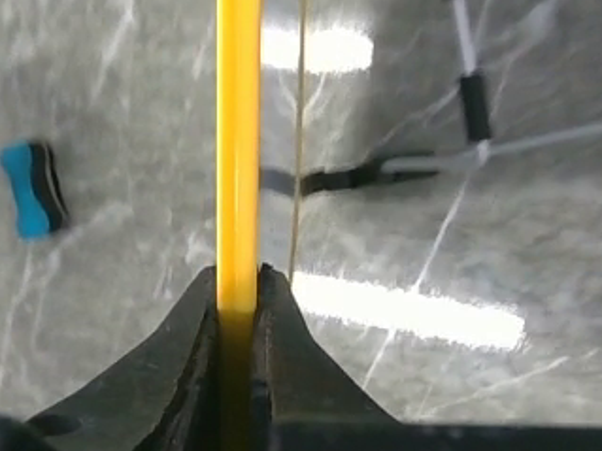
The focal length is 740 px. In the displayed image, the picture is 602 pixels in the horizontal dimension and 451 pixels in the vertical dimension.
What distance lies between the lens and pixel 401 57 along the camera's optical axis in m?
0.397

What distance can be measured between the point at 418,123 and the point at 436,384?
0.144 m

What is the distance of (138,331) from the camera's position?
52.4 centimetres

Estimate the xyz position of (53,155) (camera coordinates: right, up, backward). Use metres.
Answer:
(-0.183, 0.052, -0.539)

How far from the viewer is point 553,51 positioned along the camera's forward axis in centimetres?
35.9

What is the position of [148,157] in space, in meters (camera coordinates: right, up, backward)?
(-0.103, 0.046, -0.495)

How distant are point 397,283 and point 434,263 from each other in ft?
0.085

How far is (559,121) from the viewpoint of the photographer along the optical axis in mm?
363

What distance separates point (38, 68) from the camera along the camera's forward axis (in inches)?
20.98

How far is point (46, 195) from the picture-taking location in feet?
1.735

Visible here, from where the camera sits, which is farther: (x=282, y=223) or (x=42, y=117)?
(x=42, y=117)

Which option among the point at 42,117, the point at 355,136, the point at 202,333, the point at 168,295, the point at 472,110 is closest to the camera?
the point at 202,333

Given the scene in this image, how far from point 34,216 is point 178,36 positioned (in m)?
0.173

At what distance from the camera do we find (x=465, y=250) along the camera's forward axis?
39.7 cm

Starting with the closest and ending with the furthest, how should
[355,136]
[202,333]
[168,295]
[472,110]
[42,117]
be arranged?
[202,333] → [472,110] → [355,136] → [168,295] → [42,117]

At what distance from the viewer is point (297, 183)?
439 millimetres

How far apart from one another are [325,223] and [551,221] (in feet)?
0.417

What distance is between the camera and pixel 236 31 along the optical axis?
111 mm

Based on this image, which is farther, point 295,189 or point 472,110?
point 295,189

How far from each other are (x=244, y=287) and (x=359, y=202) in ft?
1.009

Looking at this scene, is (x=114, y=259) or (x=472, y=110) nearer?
(x=472, y=110)

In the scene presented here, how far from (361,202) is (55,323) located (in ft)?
0.923

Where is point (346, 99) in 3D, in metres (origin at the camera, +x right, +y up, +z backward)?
(0.025, 0.071, -0.416)
